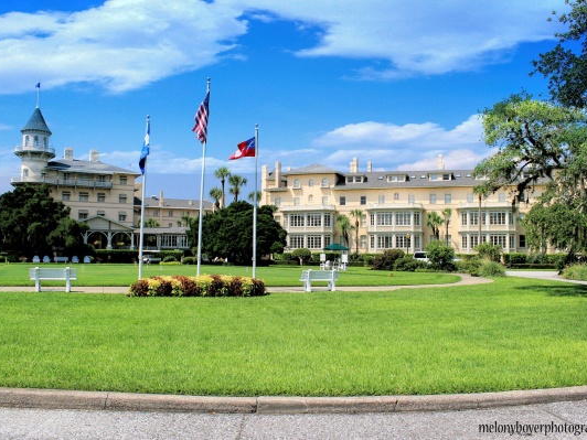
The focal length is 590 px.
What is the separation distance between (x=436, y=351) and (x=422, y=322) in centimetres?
363

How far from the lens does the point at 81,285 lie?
2241 centimetres

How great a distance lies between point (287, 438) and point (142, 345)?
14.1 feet

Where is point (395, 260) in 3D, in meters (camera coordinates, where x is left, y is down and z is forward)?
(-8.96, 3.58, 51.84)

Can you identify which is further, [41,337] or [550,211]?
[550,211]

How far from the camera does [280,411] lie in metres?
6.26

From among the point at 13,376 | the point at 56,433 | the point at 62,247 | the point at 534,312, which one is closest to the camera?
the point at 56,433

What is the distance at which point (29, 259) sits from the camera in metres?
68.2

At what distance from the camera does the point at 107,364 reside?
7.71 metres

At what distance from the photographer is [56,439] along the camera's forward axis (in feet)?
18.0

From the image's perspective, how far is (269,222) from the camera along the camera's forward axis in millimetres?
65908

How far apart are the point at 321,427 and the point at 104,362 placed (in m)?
3.45

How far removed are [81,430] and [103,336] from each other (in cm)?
442

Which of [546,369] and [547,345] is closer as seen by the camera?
[546,369]

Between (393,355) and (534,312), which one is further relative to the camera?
(534,312)

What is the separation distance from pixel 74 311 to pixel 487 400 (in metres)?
10.1

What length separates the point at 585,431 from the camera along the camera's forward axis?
5879 millimetres

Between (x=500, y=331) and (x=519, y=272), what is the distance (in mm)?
38029

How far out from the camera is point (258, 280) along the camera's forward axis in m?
19.9

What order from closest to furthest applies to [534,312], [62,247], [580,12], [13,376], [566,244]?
[13,376] < [534,312] < [580,12] < [566,244] < [62,247]

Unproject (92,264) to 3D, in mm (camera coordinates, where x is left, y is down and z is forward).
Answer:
(20968, 4594, 61042)

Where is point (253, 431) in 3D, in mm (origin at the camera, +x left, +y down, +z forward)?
(393, 2064, 5734)

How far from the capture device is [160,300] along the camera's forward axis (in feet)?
54.8
